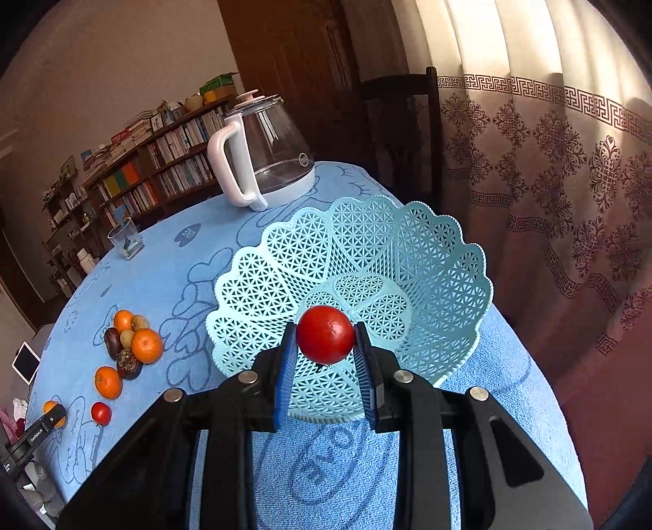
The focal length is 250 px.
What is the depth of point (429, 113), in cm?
77.3
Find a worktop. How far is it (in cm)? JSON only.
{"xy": [171, 269], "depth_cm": 35.2}
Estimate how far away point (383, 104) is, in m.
0.928
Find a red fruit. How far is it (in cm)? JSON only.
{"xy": [325, 335], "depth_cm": 10.9}
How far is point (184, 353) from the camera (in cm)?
22.3
